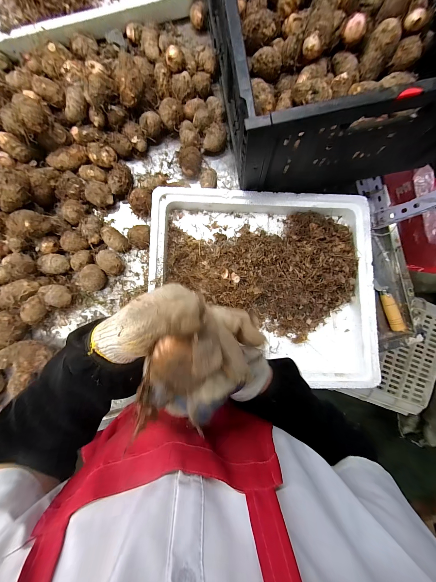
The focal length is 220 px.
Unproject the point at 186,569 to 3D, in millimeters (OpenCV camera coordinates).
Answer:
(-20, 183, 145)

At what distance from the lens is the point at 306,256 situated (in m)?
0.427

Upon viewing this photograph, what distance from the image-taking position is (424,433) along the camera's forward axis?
84.3 centimetres

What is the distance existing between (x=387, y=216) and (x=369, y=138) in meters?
0.190

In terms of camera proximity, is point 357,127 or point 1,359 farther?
point 1,359

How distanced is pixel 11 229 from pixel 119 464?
429 millimetres

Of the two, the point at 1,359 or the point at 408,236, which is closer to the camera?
the point at 1,359

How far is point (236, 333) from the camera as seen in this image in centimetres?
20.6

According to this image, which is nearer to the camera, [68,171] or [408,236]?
[68,171]

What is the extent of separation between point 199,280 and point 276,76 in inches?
15.77

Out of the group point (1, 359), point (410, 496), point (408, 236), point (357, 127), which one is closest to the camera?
point (357, 127)

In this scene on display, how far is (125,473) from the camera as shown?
203 millimetres

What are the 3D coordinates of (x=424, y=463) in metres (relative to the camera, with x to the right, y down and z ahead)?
(1.010, 0.839, 1.078)

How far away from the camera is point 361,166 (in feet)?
1.460

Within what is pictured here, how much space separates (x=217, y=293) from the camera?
43.2 centimetres

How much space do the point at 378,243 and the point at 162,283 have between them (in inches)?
19.11

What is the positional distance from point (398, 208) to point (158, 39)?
0.612m

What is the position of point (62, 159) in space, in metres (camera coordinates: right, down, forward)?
(-0.307, -0.259, 0.435)

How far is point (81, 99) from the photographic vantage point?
0.406m

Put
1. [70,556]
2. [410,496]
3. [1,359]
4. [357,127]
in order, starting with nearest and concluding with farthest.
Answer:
[70,556] < [357,127] < [1,359] < [410,496]

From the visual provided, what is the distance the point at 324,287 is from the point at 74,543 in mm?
445

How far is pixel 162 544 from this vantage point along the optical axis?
0.155m

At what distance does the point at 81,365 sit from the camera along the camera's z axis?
0.217 m
